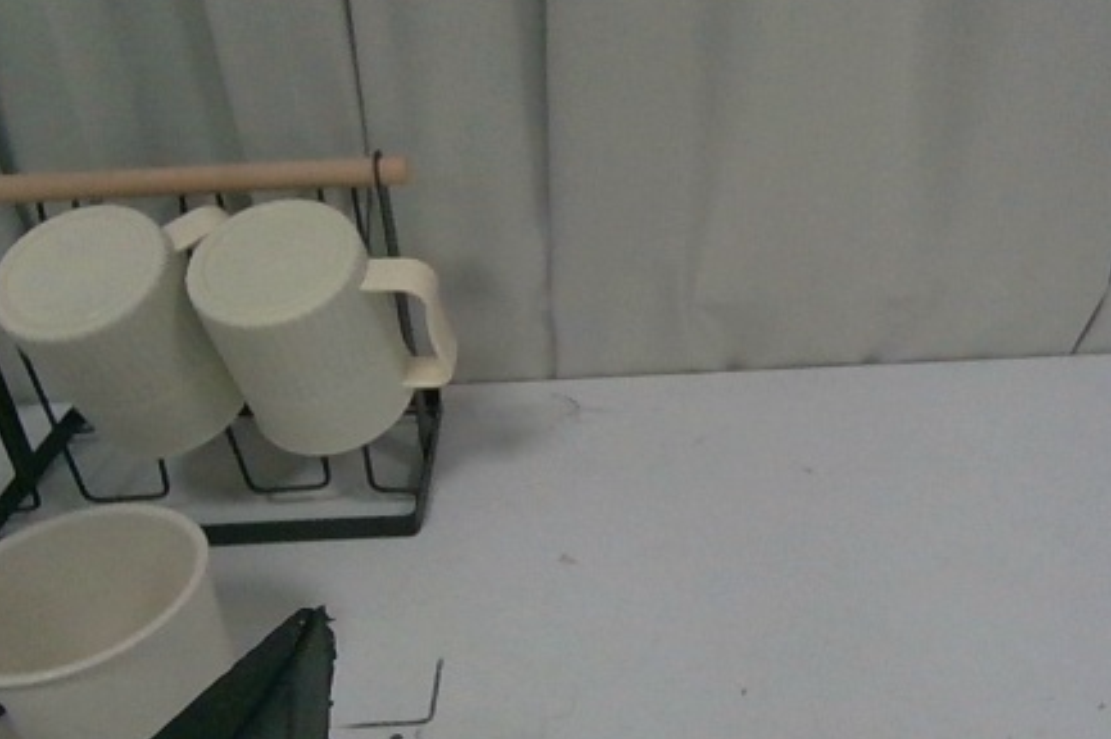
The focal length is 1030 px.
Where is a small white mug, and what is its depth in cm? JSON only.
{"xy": [91, 296], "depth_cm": 41.4}
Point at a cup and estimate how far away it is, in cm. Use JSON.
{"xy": [291, 288], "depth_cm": 41.8}
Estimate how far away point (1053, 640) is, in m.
0.44
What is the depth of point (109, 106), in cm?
51.9
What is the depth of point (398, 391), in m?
0.48
